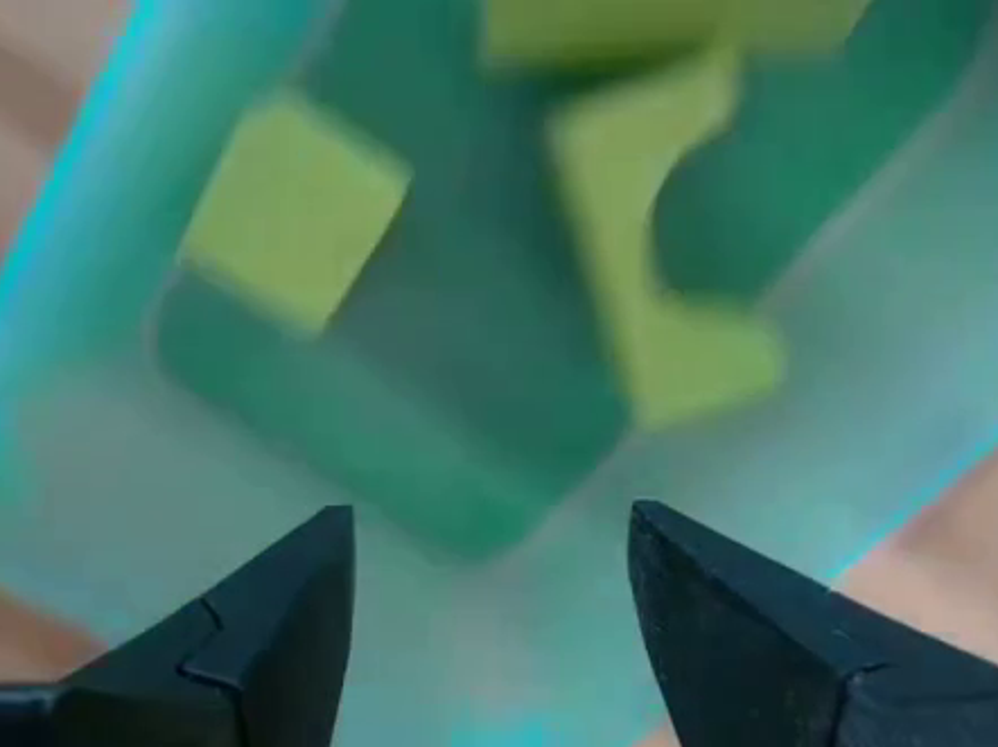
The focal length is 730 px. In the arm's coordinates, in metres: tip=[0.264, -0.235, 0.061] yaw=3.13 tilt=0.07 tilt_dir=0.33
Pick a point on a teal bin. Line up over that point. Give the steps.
Teal bin: at (899, 211)
Where the gripper would land: (494, 375)
Gap right in the image ~ 0.085 m
Gap up in the image ~ 0.040 m
Image right, in the arm's axes = (cos(yaw), sin(yaw)) = (cos(3.13), sin(3.13)) = (-1.000, 0.012)
Image up, in the arm's axes = (-sin(yaw), cos(yaw)) = (-0.012, -1.000)
Move = gap right * image right + gap up * image up = 0.085 * (-1.000, 0.012) + 0.040 * (-0.012, -1.000) = (-0.085, -0.039) m
Target = tip + move = (0.264, -0.235) + (-0.085, -0.039) = (0.179, -0.274) m
Distance to move = sqrt((-0.085)**2 + (-0.039)**2) = 0.094 m
Already lined up (within 0.02 m)? 0.094 >= 0.02, so no
